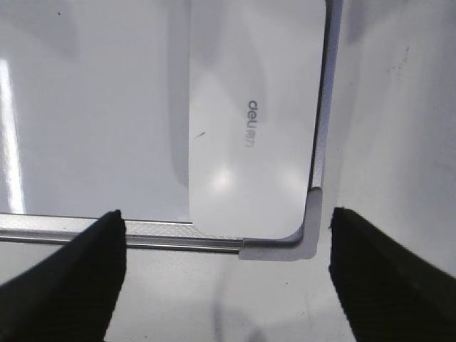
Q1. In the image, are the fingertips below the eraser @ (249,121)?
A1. yes

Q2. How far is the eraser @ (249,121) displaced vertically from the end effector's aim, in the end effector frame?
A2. up: 1.3 cm

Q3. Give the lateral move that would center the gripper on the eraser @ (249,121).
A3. right: 1.4 cm

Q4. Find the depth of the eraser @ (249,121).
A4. about 18.9 cm

